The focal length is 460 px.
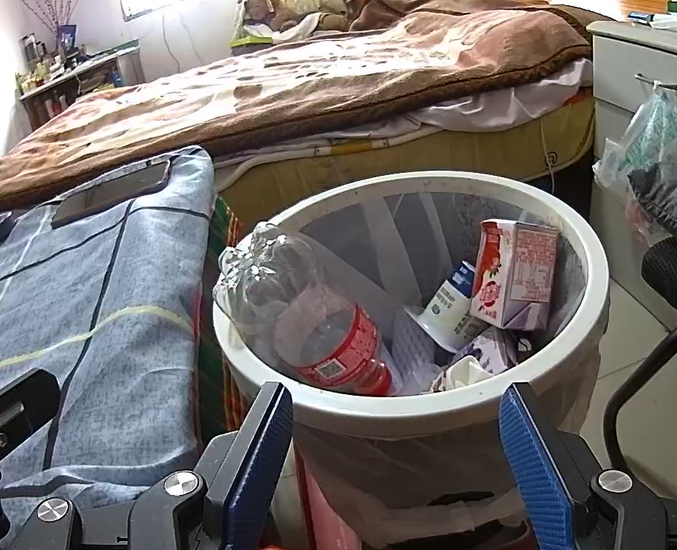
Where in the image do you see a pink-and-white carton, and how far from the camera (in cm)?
(515,274), 27.6 cm

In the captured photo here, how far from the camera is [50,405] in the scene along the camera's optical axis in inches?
5.39

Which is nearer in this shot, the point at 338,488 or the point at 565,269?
the point at 338,488

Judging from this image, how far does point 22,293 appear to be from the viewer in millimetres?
355

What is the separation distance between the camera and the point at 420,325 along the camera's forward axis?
1.151ft

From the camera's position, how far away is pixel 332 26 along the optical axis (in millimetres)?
2439

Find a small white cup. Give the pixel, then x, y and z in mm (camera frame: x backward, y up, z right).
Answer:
(452, 304), at (-343, -22, 86)

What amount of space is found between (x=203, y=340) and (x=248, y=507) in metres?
0.240

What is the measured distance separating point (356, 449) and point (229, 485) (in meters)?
0.136

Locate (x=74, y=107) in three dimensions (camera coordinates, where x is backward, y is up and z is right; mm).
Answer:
(-1691, 725, -1176)

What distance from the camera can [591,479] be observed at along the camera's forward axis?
0.070 meters

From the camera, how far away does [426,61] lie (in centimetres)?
115.0

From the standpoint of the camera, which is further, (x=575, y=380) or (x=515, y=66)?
(x=515, y=66)

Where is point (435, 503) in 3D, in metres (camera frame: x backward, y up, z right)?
(-0.231, -0.128, 0.052)

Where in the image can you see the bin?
[582, 337]

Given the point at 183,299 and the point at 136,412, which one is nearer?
the point at 136,412

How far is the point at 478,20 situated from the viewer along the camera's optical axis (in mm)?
1157

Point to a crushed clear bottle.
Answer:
[321, 315]

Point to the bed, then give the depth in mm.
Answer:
[329,84], 1000 mm

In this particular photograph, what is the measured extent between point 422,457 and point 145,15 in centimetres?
309.1

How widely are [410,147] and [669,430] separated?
715 mm

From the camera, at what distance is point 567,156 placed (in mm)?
878
